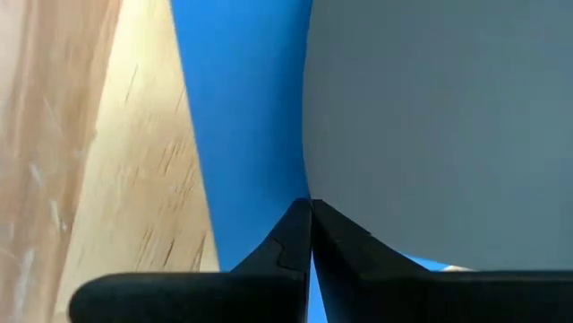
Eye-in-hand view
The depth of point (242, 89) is 11.9 centimeters.
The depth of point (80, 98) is 9.6 centimeters.
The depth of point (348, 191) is 13.8 centimeters.
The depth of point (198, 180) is 11.3 centimeters.
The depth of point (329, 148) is 13.4 centimeters.
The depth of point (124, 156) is 10.2 centimeters.
